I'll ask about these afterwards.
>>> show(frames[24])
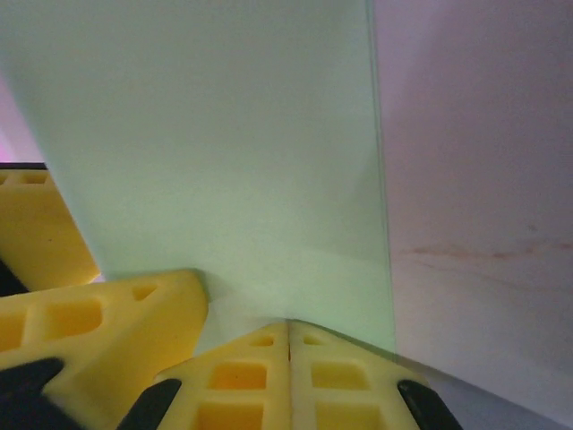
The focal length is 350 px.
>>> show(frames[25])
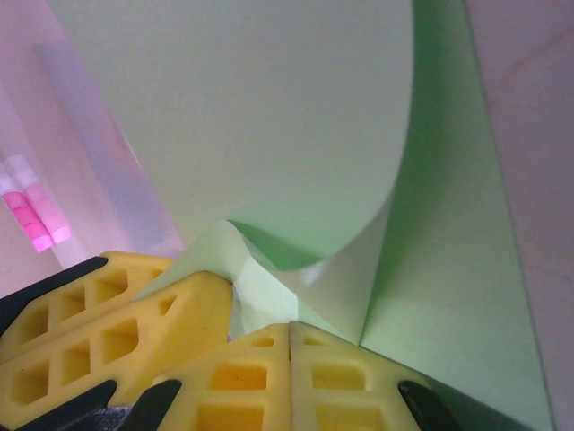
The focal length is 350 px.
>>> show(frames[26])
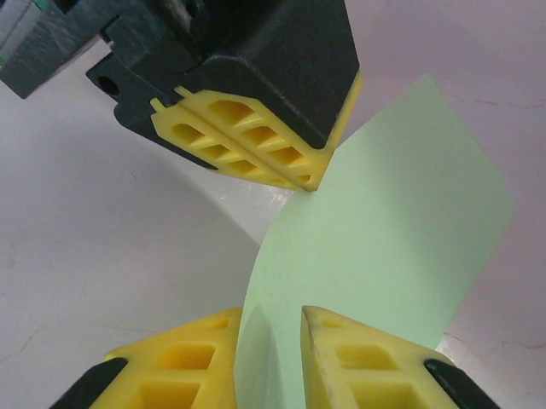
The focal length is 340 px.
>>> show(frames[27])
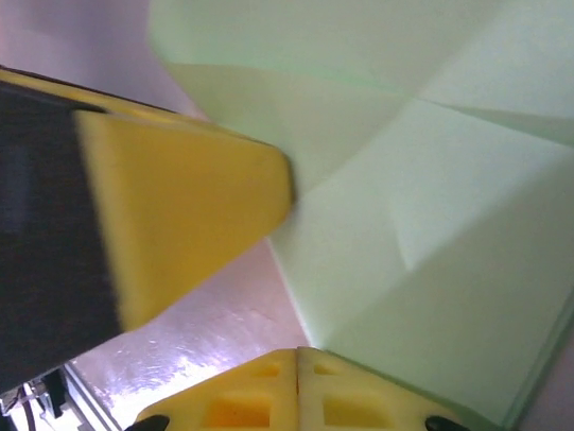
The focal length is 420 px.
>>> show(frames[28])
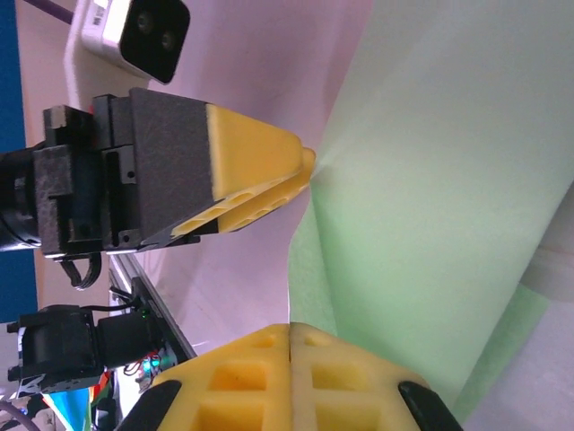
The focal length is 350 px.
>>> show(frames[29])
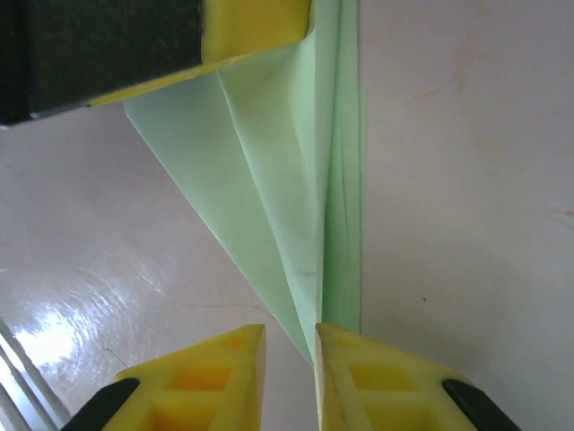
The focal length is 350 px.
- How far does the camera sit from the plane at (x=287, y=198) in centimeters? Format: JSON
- {"result_cm": 10.9}
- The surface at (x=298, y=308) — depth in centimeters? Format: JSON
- {"result_cm": 11.3}
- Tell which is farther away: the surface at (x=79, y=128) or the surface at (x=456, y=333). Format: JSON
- {"result": "surface at (x=79, y=128)"}
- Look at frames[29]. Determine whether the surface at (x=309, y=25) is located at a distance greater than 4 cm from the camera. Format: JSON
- {"result": true}
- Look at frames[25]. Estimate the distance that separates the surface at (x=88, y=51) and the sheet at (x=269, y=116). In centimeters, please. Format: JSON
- {"result_cm": 8.1}
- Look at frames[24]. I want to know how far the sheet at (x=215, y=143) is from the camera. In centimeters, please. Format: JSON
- {"result_cm": 6.8}
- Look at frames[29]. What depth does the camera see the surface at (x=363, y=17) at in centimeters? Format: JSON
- {"result_cm": 9.2}
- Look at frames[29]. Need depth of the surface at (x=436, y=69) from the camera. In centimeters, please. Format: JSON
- {"result_cm": 8.5}
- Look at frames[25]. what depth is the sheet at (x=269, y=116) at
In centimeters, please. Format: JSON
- {"result_cm": 6.3}
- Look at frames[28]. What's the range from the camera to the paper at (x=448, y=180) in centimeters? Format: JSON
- {"result_cm": 13.3}
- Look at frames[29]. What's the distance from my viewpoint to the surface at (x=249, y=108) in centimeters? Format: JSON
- {"result_cm": 11.2}
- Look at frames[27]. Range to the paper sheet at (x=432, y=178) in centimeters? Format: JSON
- {"result_cm": 6.6}
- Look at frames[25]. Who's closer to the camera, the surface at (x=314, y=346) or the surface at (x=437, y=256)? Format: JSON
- {"result": "surface at (x=437, y=256)"}
